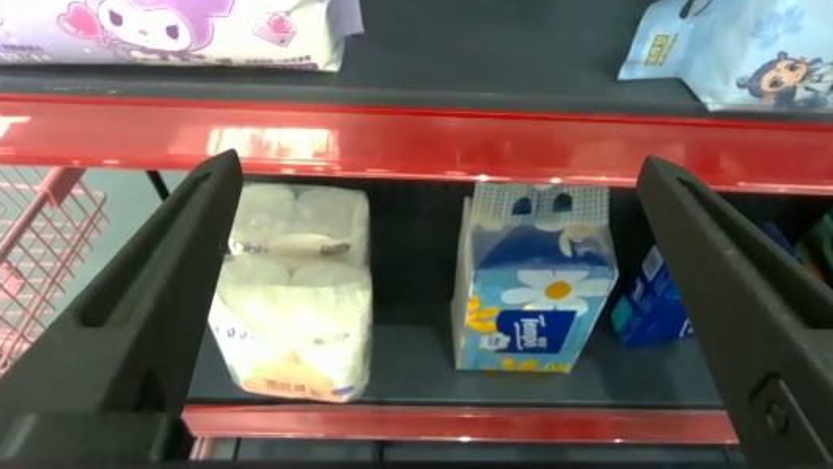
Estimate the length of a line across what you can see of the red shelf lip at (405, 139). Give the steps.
Actual size ≈ 3.8 cm
Edge pixels: (404, 177), (406, 110)
Size in the image = √((406 - 404)² + (177 - 110)²) = 67 px
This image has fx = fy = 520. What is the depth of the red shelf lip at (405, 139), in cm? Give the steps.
Distance = focal length · actual size / size in the image = 520 · 3.8 / 67 = 29.5 cm
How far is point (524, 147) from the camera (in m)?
0.290
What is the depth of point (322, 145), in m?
0.291
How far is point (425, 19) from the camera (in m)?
0.344
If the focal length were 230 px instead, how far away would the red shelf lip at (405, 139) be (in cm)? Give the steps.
Distance = focal length · actual size / size in the image = 230 · 3.8 / 67 = 13.0 cm
